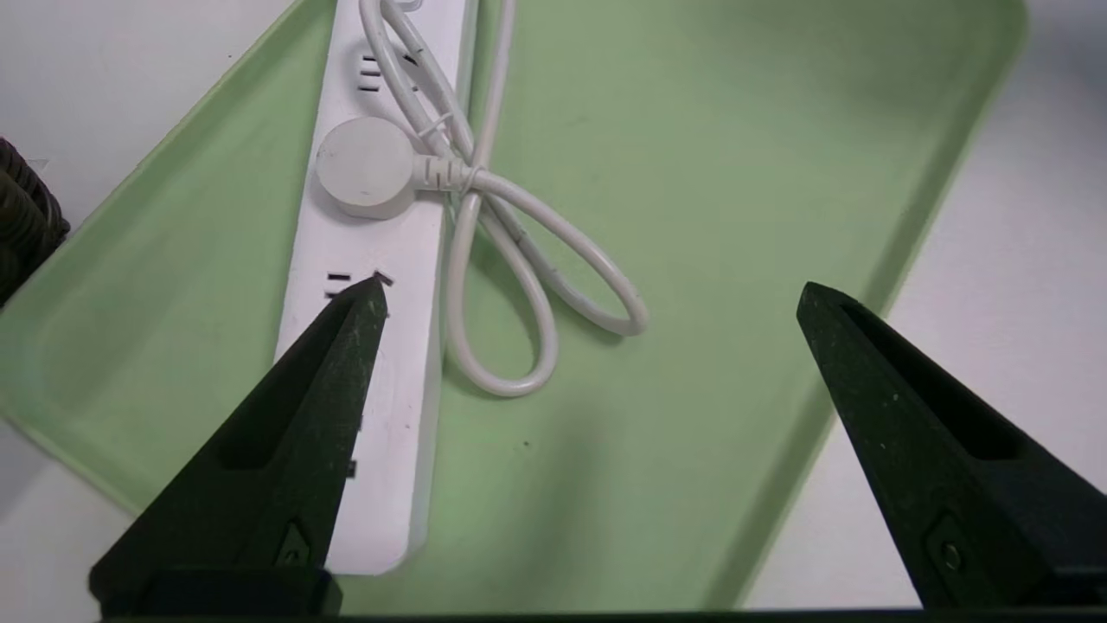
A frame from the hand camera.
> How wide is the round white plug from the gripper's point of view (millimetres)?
30
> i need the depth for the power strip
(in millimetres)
185
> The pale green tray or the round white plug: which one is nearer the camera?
round white plug
